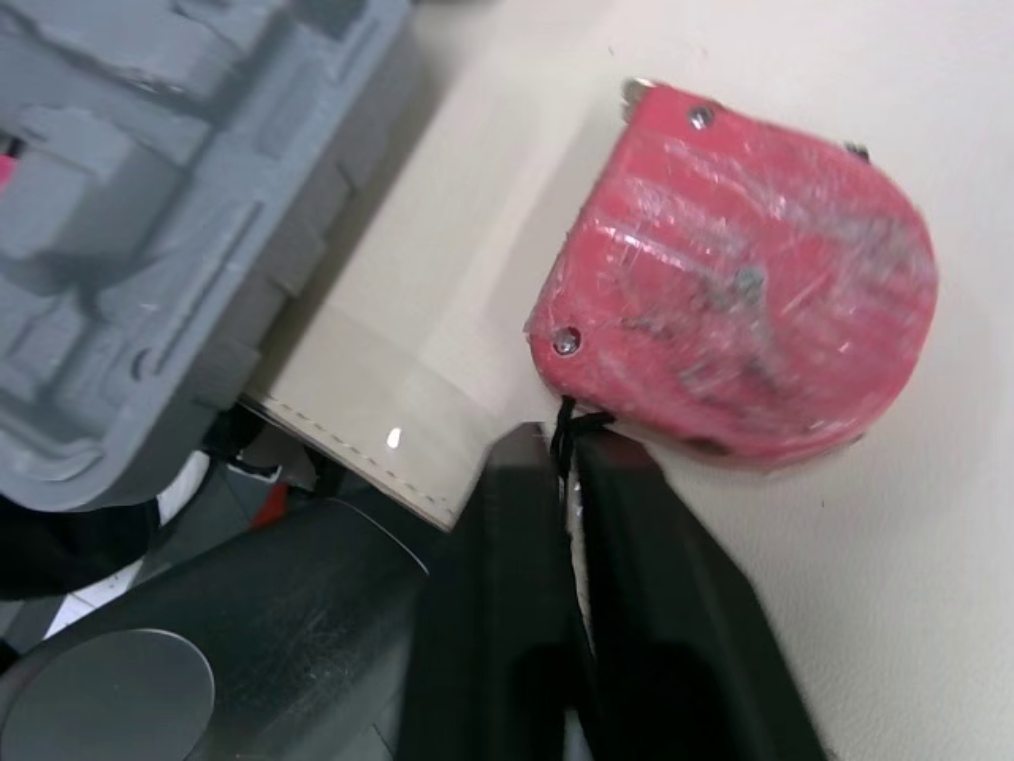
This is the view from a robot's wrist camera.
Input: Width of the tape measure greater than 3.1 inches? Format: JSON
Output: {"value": false}
